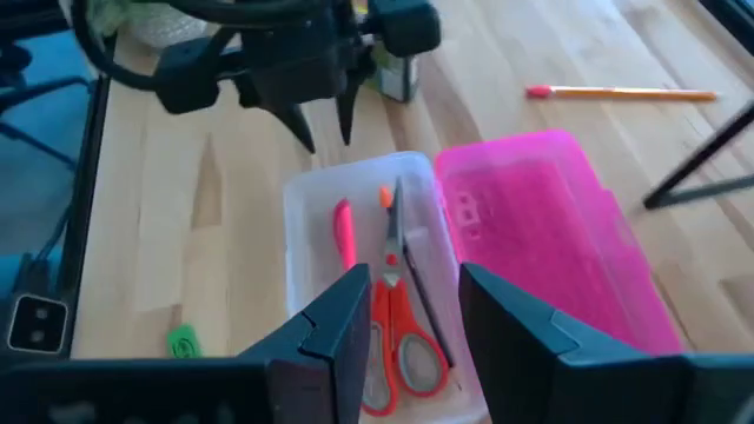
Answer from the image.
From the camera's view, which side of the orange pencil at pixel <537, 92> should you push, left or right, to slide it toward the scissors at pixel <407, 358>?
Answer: right
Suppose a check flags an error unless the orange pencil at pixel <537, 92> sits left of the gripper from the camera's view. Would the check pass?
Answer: no
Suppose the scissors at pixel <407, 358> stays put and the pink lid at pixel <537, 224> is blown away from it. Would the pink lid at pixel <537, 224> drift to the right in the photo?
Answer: yes
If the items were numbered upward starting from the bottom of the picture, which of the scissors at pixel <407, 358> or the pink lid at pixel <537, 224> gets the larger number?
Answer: the pink lid
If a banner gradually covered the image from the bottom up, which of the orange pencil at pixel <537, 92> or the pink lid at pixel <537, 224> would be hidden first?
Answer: the pink lid
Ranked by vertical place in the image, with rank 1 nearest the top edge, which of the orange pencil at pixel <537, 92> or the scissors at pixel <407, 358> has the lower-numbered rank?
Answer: the orange pencil
